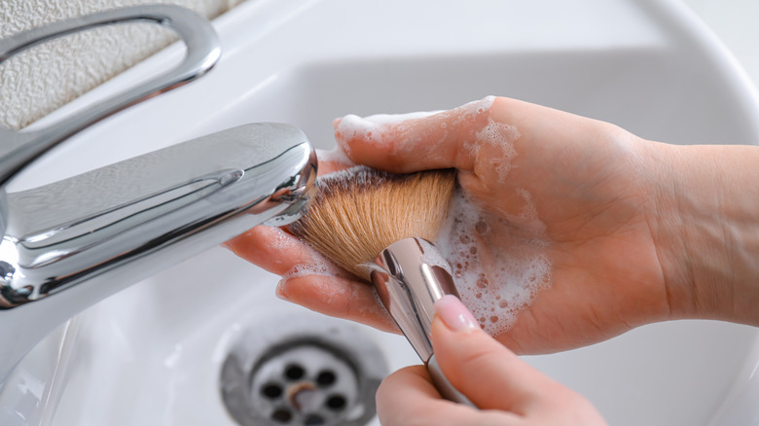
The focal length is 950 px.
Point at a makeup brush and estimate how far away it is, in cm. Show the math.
Position in the image: (389, 244)
Opposite edges: (348, 168), (471, 404)
Size in pixels = sqrt((471 - 348)^2 + (404 - 168)^2) = 266 px
Real size ≈ 10.5 cm
Depth = focal length * real size / size in pixels = 950 * 10.5 / 266 = 37.5 cm
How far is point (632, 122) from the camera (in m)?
0.46
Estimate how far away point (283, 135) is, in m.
0.31
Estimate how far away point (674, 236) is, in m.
0.38
